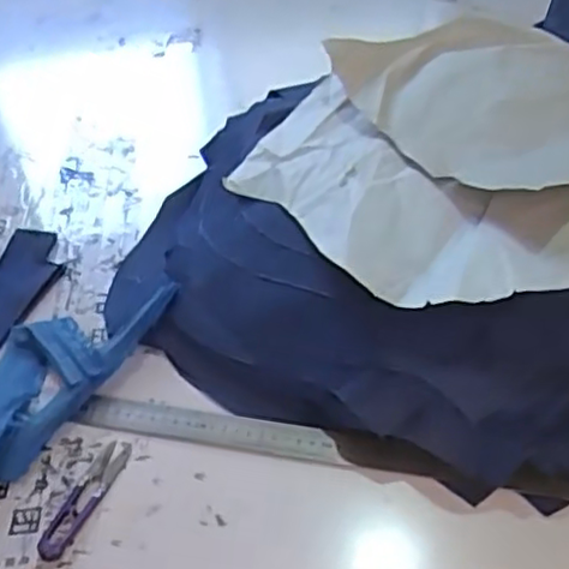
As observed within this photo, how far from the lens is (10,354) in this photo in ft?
2.239

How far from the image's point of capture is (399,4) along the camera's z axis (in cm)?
124.2

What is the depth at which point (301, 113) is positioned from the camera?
79.5cm

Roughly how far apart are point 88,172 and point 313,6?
56.1 cm

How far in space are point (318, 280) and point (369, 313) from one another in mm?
61

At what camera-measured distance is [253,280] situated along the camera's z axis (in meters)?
0.659

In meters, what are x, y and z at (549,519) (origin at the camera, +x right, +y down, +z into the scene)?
(0.181, 0.160, 0.517)

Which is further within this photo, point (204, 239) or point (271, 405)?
point (204, 239)

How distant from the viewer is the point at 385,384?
0.548 meters

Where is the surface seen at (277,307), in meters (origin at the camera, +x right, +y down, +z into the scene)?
(-0.005, 0.019, 0.622)

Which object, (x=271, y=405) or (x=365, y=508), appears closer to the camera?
(x=365, y=508)

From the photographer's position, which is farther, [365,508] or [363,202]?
[363,202]

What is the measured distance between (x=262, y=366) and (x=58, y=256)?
278 mm

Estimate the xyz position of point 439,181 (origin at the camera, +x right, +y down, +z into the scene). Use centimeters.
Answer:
(12.7, -8.2, 64.0)

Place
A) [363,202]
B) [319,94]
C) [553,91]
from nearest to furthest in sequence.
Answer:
[363,202] < [553,91] < [319,94]

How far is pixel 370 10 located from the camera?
1257mm

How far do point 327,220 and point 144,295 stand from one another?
191mm

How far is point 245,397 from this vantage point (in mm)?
616

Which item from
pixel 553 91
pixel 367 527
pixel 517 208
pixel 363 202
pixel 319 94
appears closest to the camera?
pixel 367 527

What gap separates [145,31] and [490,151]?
0.709 meters

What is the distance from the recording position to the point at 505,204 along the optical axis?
1.909 ft

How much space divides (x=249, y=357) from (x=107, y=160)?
15.10 inches

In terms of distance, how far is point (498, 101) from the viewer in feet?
2.356
